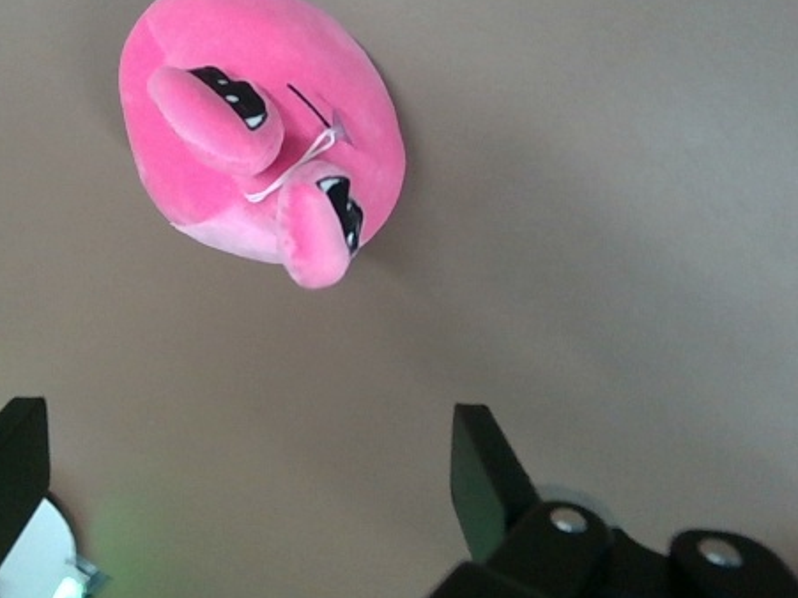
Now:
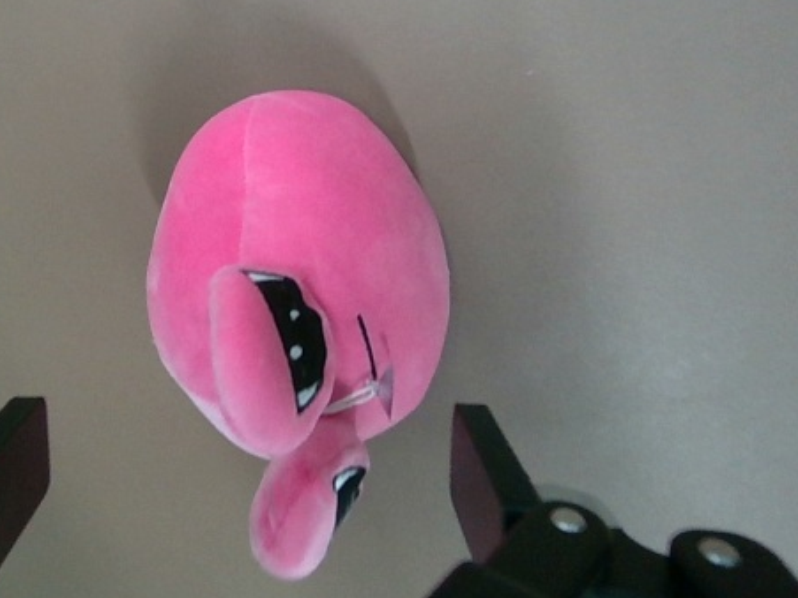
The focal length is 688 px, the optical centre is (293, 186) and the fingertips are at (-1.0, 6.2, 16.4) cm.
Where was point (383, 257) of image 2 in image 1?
[286, 39]
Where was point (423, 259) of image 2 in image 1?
[326, 36]
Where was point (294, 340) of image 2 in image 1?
[227, 92]
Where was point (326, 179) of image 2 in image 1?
[217, 11]
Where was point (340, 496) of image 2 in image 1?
[333, 200]
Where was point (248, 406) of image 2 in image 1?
[200, 125]
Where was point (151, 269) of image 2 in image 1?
[138, 164]
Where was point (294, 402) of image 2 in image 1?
[242, 121]
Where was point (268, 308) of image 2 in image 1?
[196, 78]
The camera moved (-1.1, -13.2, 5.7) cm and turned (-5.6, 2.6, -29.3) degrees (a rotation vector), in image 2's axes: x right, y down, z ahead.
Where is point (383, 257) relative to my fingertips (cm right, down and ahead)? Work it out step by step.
Match in image 1: (286, 39)
Lens distortion: small
With the camera's turn undone = (286, 39) rotated by (5.6, -2.6, 29.3) degrees = (347, -22)
Parallax in y = -22 - 257 = -279 px
Pixels from centre = -22 - 186 = -208 px
Depth = (focal length * move down - pixels from centre * move ahead) / parallax = (688 * (-13.2) - (-208) * 5.7) / (-279) = (-9081.6 - (-1185.6)) / (-279) = -7896 / (-279) = 28.3 cm
Right of the camera = (x - centre x) * depth / focal length = (383 - 293) * 28.3 / 688 = 3.7 cm
Down from the camera = (y - centre y) * depth / focal length = (257 - 186) * 28.3 / 688 = 2.9 cm
Offset = (right, down, depth) - fingertips = (3.7, 2.9, 28.3) - (-1.0, 6.2, 16.4) = (4.7, -3.3, 11.9) cm
Between the fingers? no
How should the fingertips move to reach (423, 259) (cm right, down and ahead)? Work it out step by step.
Match in image 1: (326, 36)
Lens distortion: small
With the camera's turn undone = (326, 36) rotated by (5.6, -2.6, 29.3) degrees = (384, -4)
Parallax in y = -4 - 259 = -263 px
Pixels from centre = -4 - 186 = -190 px
Depth = (focal length * move down - pixels from centre * move ahead) / parallax = (688 * (-13.2) - (-190) * 5.7) / (-263) = (-9081.6 - (-1083)) / (-263) = -7998.6 / (-263) = 30.4 cm
Right of the camera = (x - centre x) * depth / focal length = (423 - 293) * 30.4 / 688 = 5.7 cm
Down from the camera = (y - centre y) * depth / focal length = (259 - 186) * 30.4 / 688 = 3.2 cm
Offset = (right, down, depth) - fingertips = (5.7, 3.2, 30.4) - (-1.0, 6.2, 16.4) = (6.7, -3.0, 14.0) cm
Between the fingers? no
